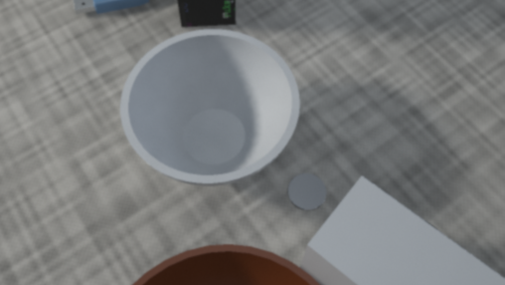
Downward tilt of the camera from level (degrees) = 63
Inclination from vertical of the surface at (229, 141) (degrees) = 90
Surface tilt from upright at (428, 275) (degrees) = 90
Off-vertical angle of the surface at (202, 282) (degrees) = 38
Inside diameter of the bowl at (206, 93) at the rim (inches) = 3.0
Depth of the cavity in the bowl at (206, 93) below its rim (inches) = 1.4
